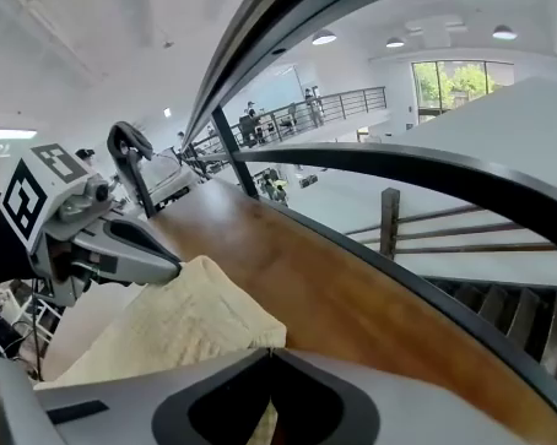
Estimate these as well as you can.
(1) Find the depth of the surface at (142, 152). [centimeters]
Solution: around 81.1 centimeters
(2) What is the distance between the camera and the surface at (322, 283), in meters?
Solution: around 0.174 meters
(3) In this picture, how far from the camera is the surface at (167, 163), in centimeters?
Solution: around 158.3 centimeters
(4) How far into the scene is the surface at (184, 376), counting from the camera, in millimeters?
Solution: around 56 millimeters
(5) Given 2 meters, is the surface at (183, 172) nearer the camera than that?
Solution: yes
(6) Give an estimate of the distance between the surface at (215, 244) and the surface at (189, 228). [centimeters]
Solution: around 13.5 centimeters
